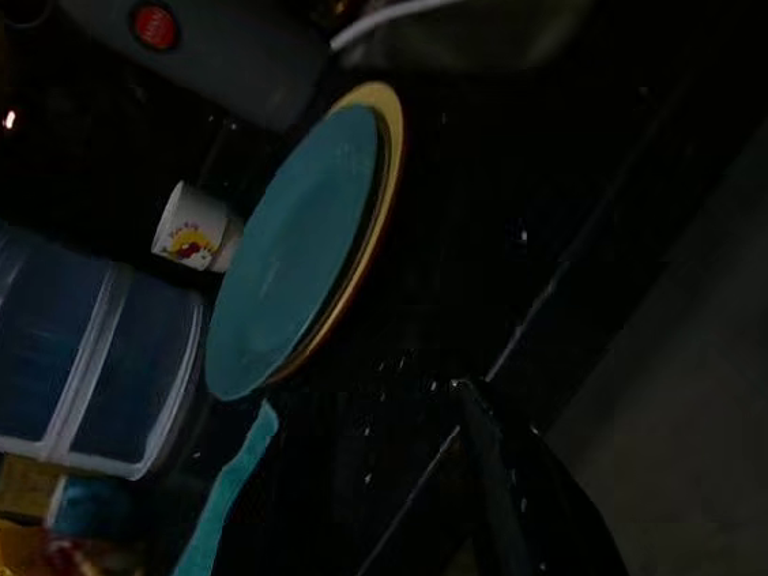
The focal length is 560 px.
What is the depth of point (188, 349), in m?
0.562
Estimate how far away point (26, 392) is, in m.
0.508
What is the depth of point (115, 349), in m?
0.537
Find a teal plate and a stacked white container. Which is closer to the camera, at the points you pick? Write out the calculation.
Teal plate: at (292, 251), depth ≈ 40.5 cm
Stacked white container: at (55, 360), depth ≈ 51.4 cm
Depths: 40.5 < 51.4
Closer to the camera: teal plate
